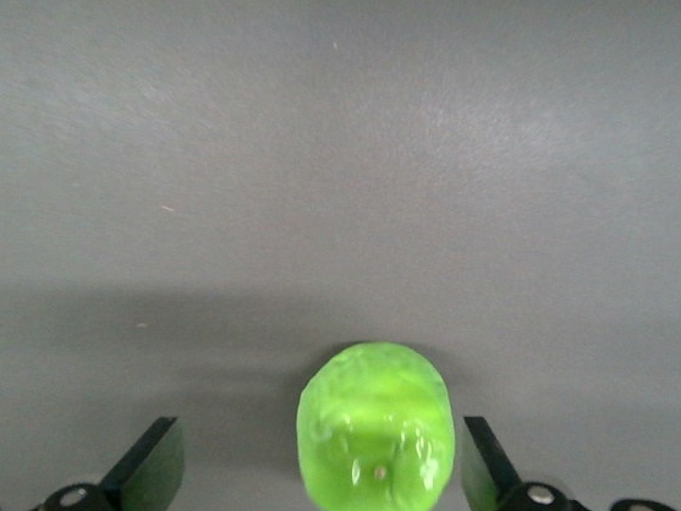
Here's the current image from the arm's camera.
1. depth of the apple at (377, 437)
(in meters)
0.18
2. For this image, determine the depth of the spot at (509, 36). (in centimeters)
24
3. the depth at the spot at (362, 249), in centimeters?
25
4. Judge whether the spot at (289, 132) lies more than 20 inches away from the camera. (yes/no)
no
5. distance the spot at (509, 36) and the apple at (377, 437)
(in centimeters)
20
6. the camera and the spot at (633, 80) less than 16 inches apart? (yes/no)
yes
